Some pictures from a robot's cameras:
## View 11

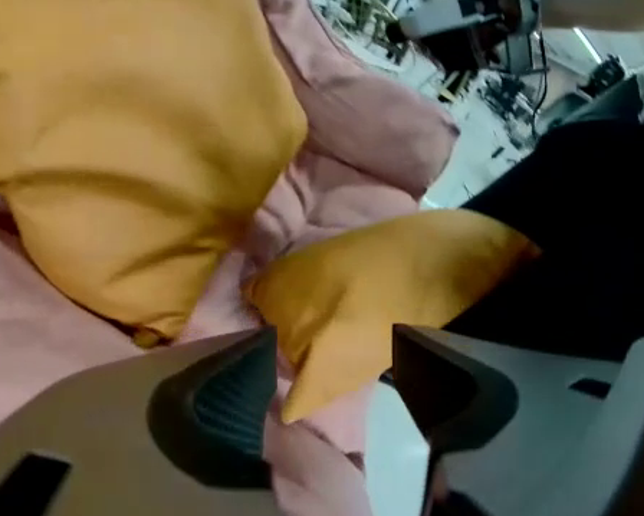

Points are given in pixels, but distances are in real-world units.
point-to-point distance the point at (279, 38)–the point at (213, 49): 7.6 in
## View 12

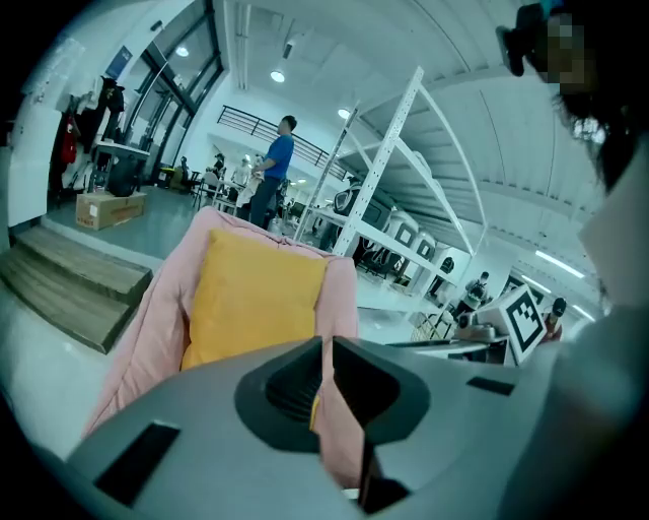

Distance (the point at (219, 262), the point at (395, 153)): 32.5 in
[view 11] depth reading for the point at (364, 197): 14.0 in
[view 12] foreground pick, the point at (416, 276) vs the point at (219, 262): the point at (219, 262)
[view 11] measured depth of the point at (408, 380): 3.3 in
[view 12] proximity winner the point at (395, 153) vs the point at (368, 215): the point at (395, 153)
